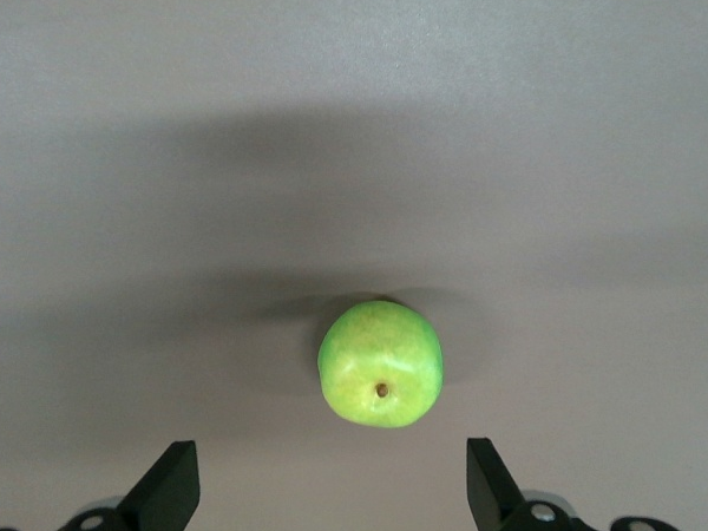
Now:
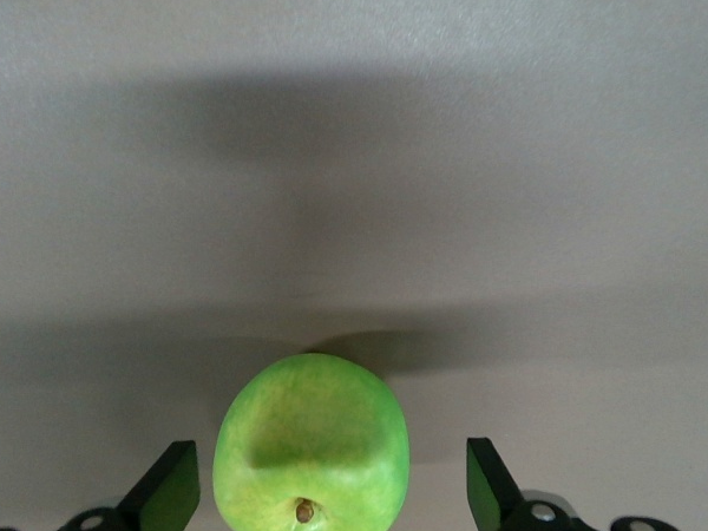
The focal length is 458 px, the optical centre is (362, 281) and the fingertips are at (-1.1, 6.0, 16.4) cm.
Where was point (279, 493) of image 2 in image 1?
[369, 375]
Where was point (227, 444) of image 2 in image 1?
[332, 350]
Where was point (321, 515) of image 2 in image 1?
[391, 394]
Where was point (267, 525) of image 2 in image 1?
[359, 400]
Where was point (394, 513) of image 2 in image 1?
[437, 391]
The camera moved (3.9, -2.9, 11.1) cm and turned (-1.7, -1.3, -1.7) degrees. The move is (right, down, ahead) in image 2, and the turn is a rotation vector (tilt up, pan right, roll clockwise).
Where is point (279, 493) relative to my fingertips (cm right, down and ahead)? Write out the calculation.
Same point in image 1: (369, 375)
Lens distortion: small
With the camera's turn undone = (369, 375) rotated by (1.7, 1.3, 1.7) degrees = (377, 361)
Shift in y = 361 - 493 = -132 px
Pixels from centre = 361 - 281 = 80 px
Depth = (focal length * move down - pixels from centre * move ahead) / shift = (458 * (-2.9) - 80 * 11.1) / (-132) = (-1328.2 - 888) / (-132) = -2216.2 / (-132) = 16.8 cm
Right of the camera = (x - centre x) * depth / focal length = (279 - 362) * 16.8 / 458 = -3.0 cm
Down from the camera = (y - centre y) * depth / focal length = (493 - 281) * 16.8 / 458 = 7.8 cm
From the fingertips = (right, down, depth) - fingertips = (-3.0, 7.8, 16.8) - (-1.1, 6.0, 16.4) = (-1.9, 1.8, 0.4) cm
Between the fingers? no
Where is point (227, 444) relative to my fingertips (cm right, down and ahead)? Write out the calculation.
Same point in image 1: (332, 350)
Lens distortion: small
With the camera's turn undone = (332, 350) rotated by (1.7, 1.3, 1.7) degrees = (341, 335)
Shift in x = 341 - 227 = 114 px
Pixels from centre = 341 - 362 = -21 px
Depth = (focal length * move right - pixels from centre * move ahead) / shift = (458 * 3.9 - (-21) * 11.1) / 114 = (1786.2 - (-233.1)) / 114 = 2019.3 / 114 = 17.7 cm
Right of the camera = (x - centre x) * depth / focal length = (227 - 362) * 17.7 / 458 = -5.2 cm
Down from the camera = (y - centre y) * depth / focal length = (444 - 281) * 17.7 / 458 = 6.3 cm
From the fingertips = (right, down, depth) - fingertips = (-5.2, 6.3, 17.7) - (-1.1, 6.0, 16.4) = (-4.1, 0.3, 1.3) cm
Between the fingers? maybe
